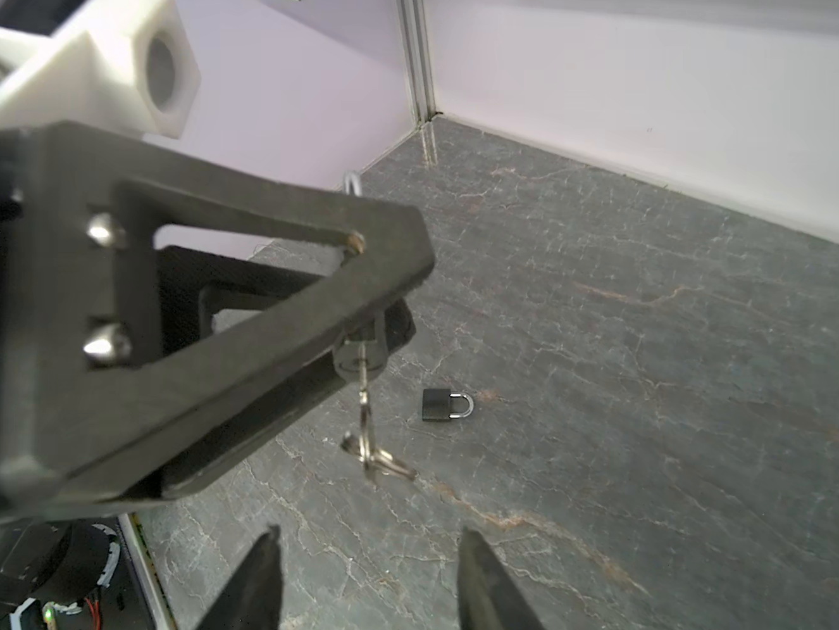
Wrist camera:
Euclidean distance to the key @ (362, 376) from fingertips (centimeters): 4
